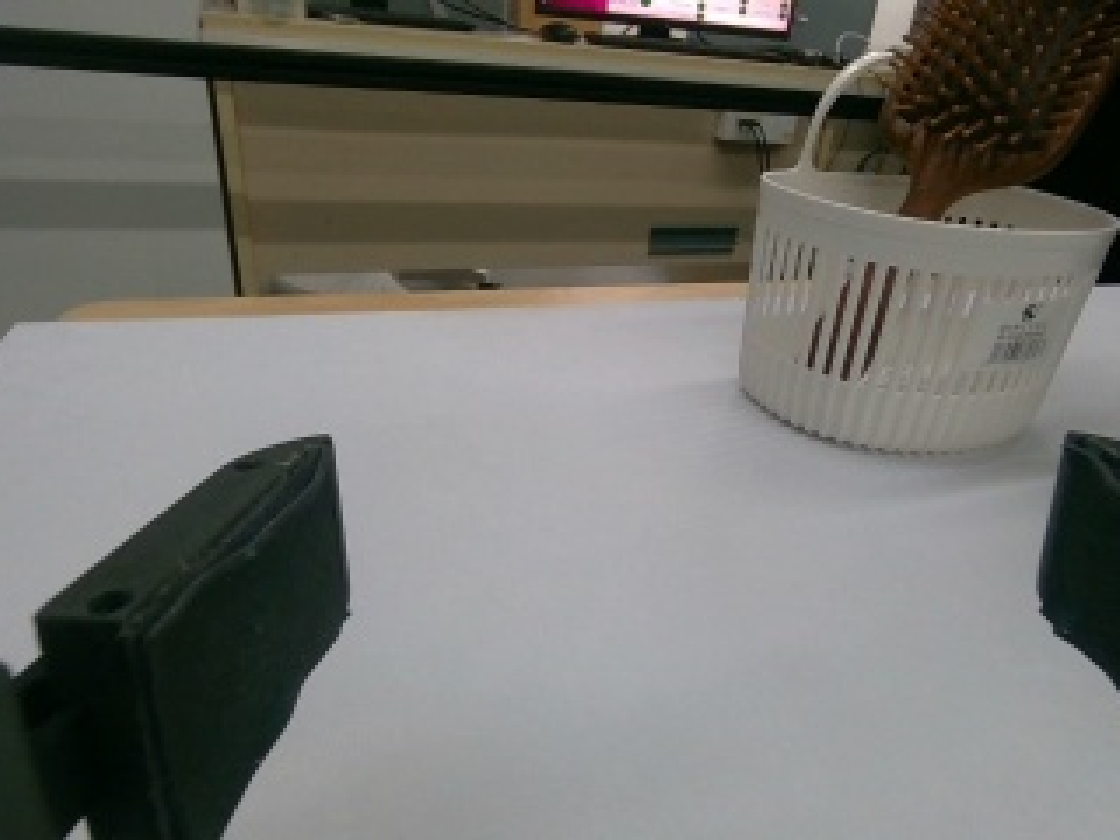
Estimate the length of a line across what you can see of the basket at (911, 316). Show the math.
True size ≈ 15.0 cm
Opposite edges: (761, 187), (1044, 387)
Apparent size = √((1044 − 761)² + (387 − 187)²) = 347 px
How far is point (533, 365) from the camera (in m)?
0.382
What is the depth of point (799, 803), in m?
0.172
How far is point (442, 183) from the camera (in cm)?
140.5
